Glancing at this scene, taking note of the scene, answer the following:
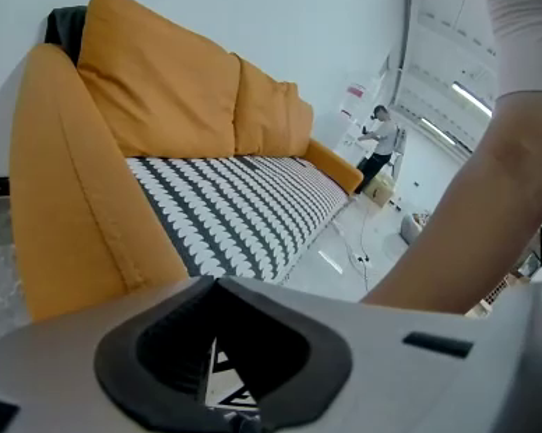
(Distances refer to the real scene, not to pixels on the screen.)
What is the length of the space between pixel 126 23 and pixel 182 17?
14.52 inches

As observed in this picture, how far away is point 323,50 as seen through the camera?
1.25 meters

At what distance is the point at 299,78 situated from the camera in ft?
4.08

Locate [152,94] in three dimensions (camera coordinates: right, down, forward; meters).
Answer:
(-0.257, -0.274, 0.369)

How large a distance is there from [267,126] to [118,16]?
697 millimetres

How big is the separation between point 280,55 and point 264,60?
0.13 meters

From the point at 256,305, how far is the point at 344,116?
204.2cm

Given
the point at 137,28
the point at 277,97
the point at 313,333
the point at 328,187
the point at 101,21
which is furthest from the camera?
the point at 328,187

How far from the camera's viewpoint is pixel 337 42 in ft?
4.32

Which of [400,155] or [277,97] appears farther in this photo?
[400,155]

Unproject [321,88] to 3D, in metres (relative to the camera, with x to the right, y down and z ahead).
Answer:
(0.464, -1.017, 1.556)

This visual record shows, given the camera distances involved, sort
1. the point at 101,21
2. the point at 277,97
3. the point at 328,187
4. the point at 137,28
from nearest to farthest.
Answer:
the point at 101,21, the point at 137,28, the point at 277,97, the point at 328,187

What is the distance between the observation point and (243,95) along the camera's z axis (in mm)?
699

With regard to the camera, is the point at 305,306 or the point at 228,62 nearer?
the point at 305,306

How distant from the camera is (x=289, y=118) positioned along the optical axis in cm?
102.1

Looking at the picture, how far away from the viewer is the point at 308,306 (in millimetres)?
93

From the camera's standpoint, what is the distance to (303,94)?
1.39 metres

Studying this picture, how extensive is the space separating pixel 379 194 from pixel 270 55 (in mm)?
5594

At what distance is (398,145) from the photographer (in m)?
3.17

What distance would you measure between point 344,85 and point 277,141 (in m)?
1.36

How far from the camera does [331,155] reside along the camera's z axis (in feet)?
4.88

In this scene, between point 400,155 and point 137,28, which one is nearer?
point 137,28

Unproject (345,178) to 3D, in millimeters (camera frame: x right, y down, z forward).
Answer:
(527, -255, 1477)
